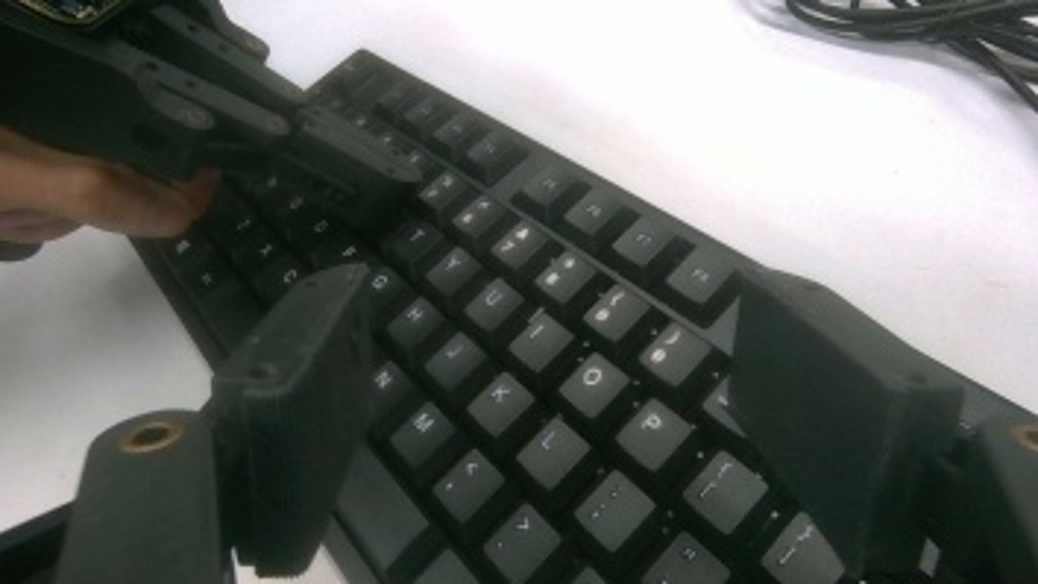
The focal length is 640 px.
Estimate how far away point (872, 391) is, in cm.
6.9
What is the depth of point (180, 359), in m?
0.226
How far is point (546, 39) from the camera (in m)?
0.287
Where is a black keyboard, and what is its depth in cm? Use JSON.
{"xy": [561, 491], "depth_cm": 14.4}
